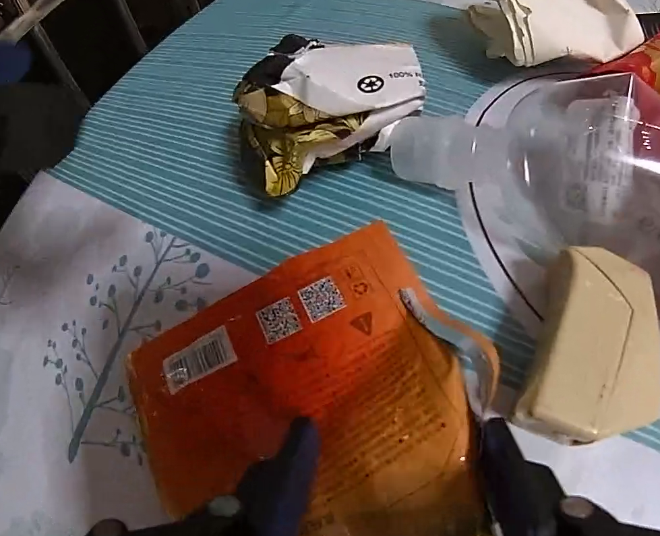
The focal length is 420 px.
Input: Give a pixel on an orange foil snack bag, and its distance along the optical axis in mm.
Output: 290,355, 114 mm
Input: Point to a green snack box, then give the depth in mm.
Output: I don't see a green snack box.
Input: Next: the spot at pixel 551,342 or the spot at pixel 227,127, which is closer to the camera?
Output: The spot at pixel 551,342.
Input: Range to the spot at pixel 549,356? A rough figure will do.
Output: About 101 mm.
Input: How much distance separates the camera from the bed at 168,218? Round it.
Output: I don't see a bed.
